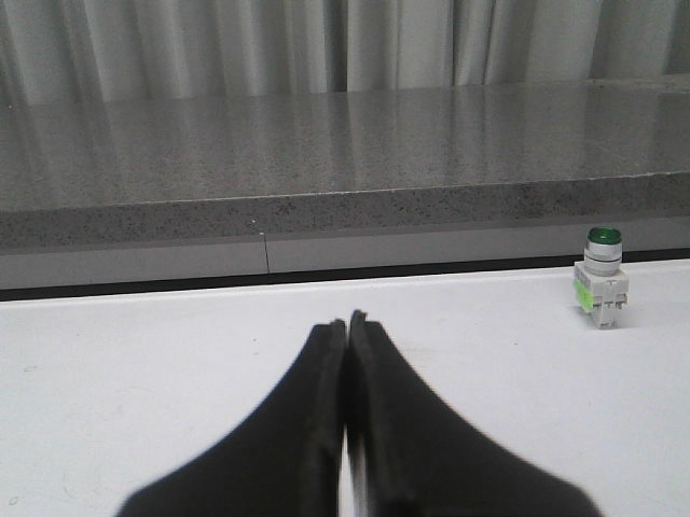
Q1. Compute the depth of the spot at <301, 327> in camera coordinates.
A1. 469 mm

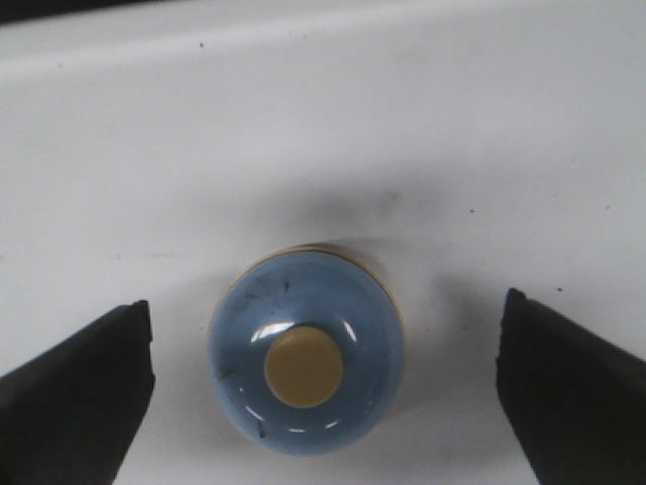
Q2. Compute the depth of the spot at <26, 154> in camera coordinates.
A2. 177 mm

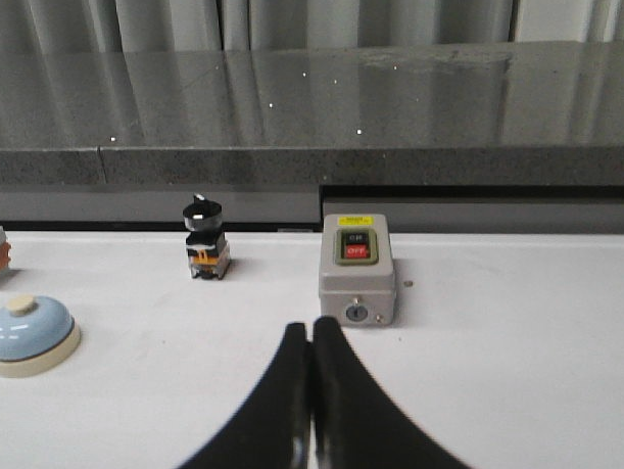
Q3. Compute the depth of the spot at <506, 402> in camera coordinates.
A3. 325 mm

